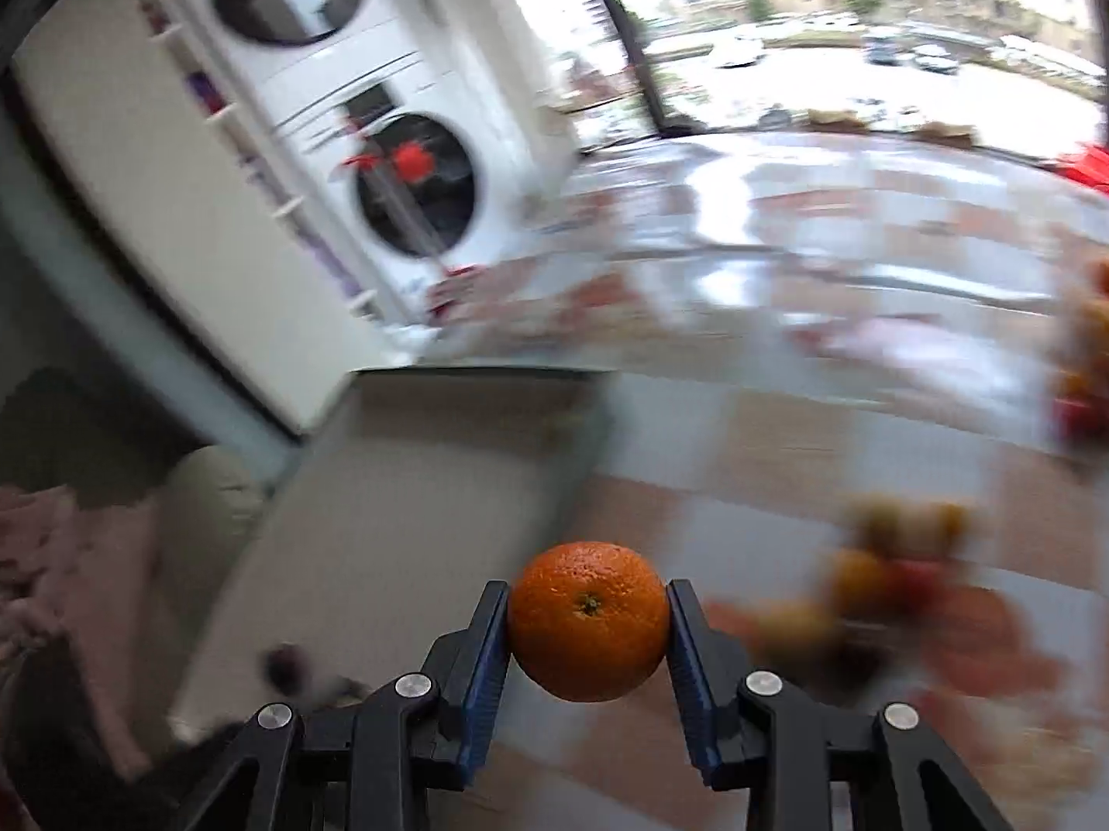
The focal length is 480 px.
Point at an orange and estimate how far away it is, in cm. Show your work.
Pixel: (587, 609)
Edge pixels: (508, 621), (669, 621)
Span in the image = 669 - 508 = 161 px
Actual span: about 3.6 cm
Depth = focal length * actual span / span in the image = 480 * 3.6 / 161 = 10.7 cm
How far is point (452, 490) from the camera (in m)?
0.251
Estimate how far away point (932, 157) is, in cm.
28.6
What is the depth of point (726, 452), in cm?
20.7
